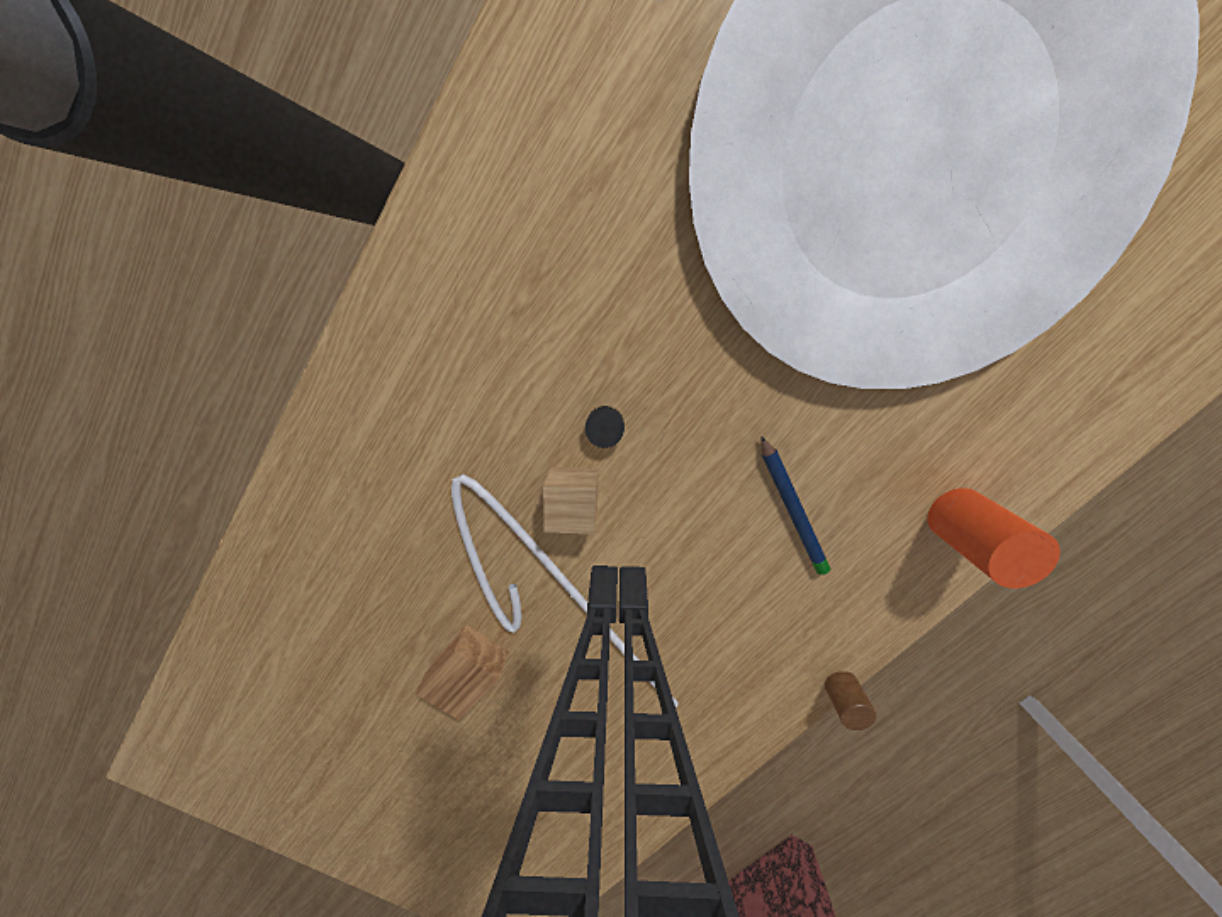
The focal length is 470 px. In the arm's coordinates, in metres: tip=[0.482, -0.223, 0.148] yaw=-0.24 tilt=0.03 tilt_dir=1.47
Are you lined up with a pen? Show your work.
Pen: pixel (795, 508)
Spot straight below the gripper: (622, 438)
Gap right in the image: about 0.124 m
Gap up in the image: about -0.045 m
Image right, in the arm's axes = (cos(yaw), sin(yaw)) = (cos(-0.24), sin(-0.24)) = (0.971, -0.238)
Image up, in the arm's axes = (-sin(yaw), cos(yaw)) = (0.238, 0.971)
Move = gap right * image right + gap up * image up = 0.124 * (0.971, -0.238) + (-0.045) * (0.238, 0.971) = (0.110, -0.073) m
Target = tip + move = (0.482, -0.223) + (0.110, -0.073) = (0.592, -0.296) m
Length of the move = sqrt(0.110^2 + (-0.073)^2) = 0.132 m
Lined up (within 0.02 m)? 0.132 >= 0.02, so no
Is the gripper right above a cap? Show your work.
Cap: pixel (605, 427)
Spot straight below the gripper: (622, 438)
Gap right in the image: about -0.011 m
Gap up in the image: about 0.013 m
Image right, in the arm's axes = (cos(yaw), sin(yaw)) = (cos(-0.24), sin(-0.24)) = (0.971, -0.238)
Image up, in the arm's axes = (-sin(yaw), cos(yaw)) = (0.238, 0.971)
Move = gap right * image right + gap up * image up = -0.011 * (0.971, -0.238) + 0.013 * (0.238, 0.971) = (-0.008, 0.015) m
Target = tip + move = (0.482, -0.223) + (-0.008, 0.015) = (0.474, -0.208) m
Length of the move = sqrt((-0.008)^2 + 0.015^2) = 0.017 m
Lined up (within 0.02 m)? 0.017 < 0.02, so yes
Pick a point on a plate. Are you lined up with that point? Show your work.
Plate: pixel (929, 170)
Spot straight below the gripper: (622, 438)
Gap right in the image: about 0.170 m
Gap up in the image: about 0.165 m
Image right, in the arm's axes = (cos(yaw), sin(yaw)) = (cos(-0.24), sin(-0.24)) = (0.971, -0.238)
Image up, in the arm's axes = (-sin(yaw), cos(yaw)) = (0.238, 0.971)
Move = gap right * image right + gap up * image up = 0.170 * (0.971, -0.238) + 0.165 * (0.238, 0.971) = (0.204, 0.120) m
Target = tip + move = (0.482, -0.223) + (0.204, 0.120) = (0.686, -0.103) m
Length of the move = sqrt(0.204^2 + 0.120^2) = 0.237 m
Lined up (within 0.02 m)? 0.237 >= 0.02, so no
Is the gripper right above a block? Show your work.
Block: pixel (462, 673)
Spot straight below the gripper: (622, 438)
Gap right in the image: about -0.121 m
Gap up in the image: about -0.188 m
Image right, in the arm's axes = (cos(yaw), sin(yaw)) = (cos(-0.24), sin(-0.24)) = (0.971, -0.238)
Image up, in the arm's axes = (-sin(yaw), cos(yaw)) = (0.238, 0.971)
Move = gap right * image right + gap up * image up = -0.121 * (0.971, -0.238) + (-0.188) * (0.238, 0.971) = (-0.162, -0.154) m
Target = tip + move = (0.482, -0.223) + (-0.162, -0.154) = (0.320, -0.377) m
Length of the move = sqrt((-0.162)^2 + (-0.154)^2) = 0.224 m
Lined up (within 0.02 m)? 0.224 >= 0.02, so no
